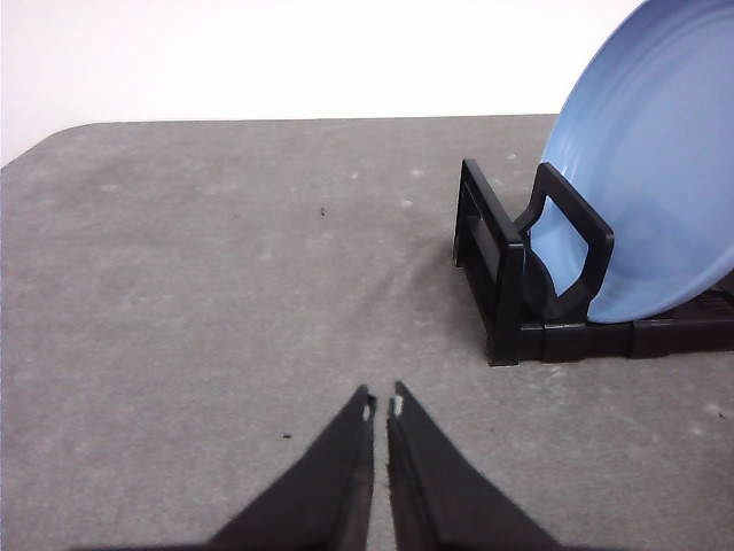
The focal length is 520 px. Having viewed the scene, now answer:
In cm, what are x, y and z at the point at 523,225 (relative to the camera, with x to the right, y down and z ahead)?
(10.6, -3.7, 39.0)

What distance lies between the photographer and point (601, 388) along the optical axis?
30.8 centimetres

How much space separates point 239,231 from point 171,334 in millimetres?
145

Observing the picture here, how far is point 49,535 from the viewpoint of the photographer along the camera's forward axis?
0.233m

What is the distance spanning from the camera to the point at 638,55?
0.354 metres

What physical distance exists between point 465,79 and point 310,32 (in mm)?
215

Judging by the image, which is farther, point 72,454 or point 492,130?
point 492,130

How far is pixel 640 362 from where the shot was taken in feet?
1.068

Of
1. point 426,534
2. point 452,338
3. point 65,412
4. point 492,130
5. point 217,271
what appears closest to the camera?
point 426,534

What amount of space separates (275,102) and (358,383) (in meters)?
0.529

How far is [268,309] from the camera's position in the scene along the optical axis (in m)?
0.374

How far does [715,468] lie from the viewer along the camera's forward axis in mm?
258

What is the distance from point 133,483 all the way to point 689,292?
0.289 m

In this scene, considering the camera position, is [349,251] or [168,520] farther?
[349,251]

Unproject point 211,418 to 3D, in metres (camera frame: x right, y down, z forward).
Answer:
(-0.094, 0.080, 0.290)

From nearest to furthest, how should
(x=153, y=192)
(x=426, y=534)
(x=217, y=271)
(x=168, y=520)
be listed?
1. (x=426, y=534)
2. (x=168, y=520)
3. (x=217, y=271)
4. (x=153, y=192)

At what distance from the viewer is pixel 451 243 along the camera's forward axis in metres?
0.453

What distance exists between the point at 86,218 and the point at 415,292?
328mm

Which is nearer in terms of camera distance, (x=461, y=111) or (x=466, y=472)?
(x=466, y=472)

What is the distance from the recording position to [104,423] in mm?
288

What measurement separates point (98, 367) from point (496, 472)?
0.244m

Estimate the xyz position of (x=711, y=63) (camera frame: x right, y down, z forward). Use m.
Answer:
(0.192, -0.123, 0.305)

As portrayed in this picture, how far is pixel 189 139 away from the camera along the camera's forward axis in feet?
2.240
